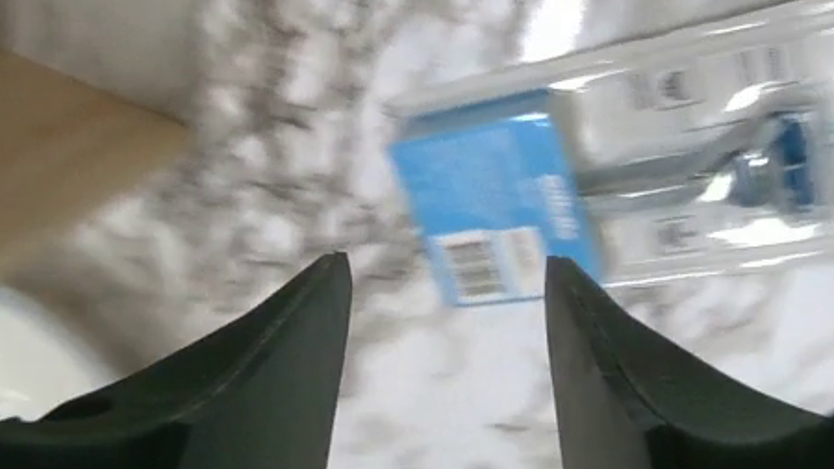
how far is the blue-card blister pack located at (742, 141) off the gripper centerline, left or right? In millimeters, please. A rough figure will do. right: 106mm
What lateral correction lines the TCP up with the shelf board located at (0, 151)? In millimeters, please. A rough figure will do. left: 186mm
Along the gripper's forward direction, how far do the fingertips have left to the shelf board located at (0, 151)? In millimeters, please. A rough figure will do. 114mm
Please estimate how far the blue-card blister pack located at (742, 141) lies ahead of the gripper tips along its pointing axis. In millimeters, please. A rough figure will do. 104mm
